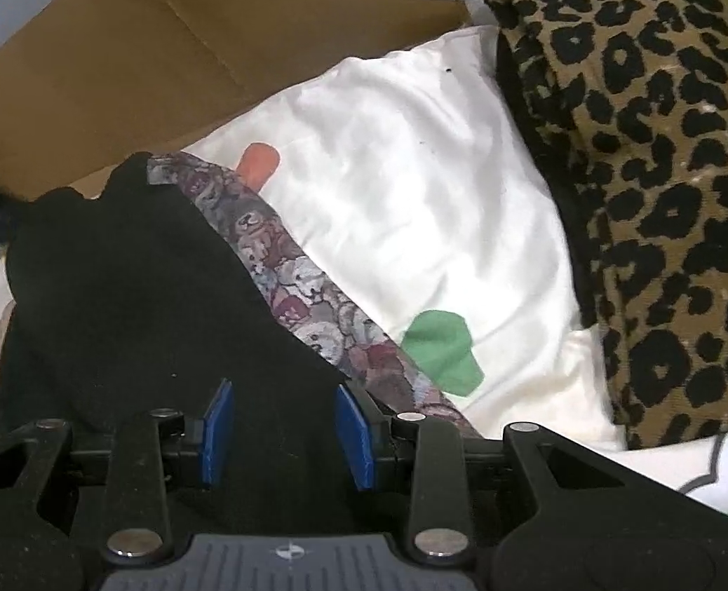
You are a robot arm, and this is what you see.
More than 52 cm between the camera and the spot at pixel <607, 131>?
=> No
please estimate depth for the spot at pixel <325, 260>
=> ~32.9 cm
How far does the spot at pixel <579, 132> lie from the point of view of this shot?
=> ~21.9 cm
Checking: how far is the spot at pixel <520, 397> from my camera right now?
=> ~22.5 cm
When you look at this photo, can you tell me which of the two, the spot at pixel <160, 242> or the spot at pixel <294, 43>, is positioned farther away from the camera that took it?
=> The spot at pixel <294, 43>
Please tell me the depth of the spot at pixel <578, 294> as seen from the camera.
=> ~23.4 cm
